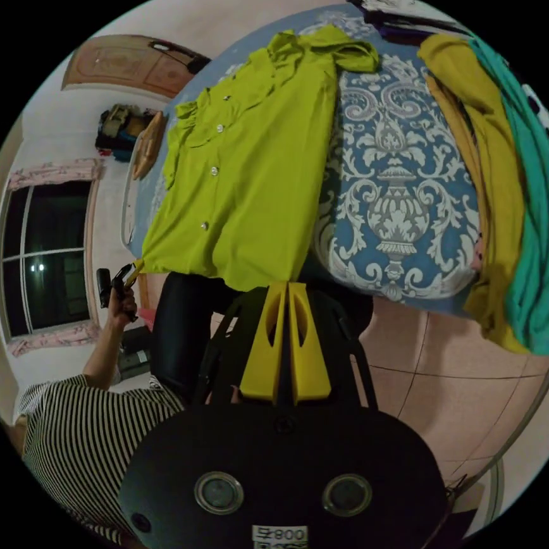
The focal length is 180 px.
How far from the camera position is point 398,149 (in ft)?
0.607

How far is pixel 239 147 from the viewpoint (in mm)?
382

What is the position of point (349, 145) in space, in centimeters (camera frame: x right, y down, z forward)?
(11.7, -21.3, 23.1)

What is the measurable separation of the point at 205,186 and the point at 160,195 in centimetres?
52.1

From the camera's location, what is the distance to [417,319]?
68.5 centimetres

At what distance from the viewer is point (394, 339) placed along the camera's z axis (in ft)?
2.463

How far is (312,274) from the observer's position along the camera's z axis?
0.949 feet

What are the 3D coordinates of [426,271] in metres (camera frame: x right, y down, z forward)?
(0.197, -0.008, 0.179)

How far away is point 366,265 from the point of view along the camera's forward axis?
229mm

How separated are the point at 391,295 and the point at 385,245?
3.07 inches

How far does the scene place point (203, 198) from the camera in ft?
1.568

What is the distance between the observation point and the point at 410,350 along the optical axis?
70.1 cm

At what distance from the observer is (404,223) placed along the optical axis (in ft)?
0.635

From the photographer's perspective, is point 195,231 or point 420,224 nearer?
point 420,224

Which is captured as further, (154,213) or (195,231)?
(154,213)

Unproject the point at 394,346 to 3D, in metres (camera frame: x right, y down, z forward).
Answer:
(0.629, 0.368, 0.750)

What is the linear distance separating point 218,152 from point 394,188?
460 millimetres

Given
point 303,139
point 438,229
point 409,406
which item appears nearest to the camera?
point 438,229

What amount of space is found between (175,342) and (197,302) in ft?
0.483

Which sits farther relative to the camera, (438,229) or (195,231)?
(195,231)

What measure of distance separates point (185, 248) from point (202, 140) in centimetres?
38.7

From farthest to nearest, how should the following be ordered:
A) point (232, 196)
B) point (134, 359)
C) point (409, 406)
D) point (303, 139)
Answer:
point (134, 359)
point (409, 406)
point (232, 196)
point (303, 139)

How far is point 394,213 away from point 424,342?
0.868m
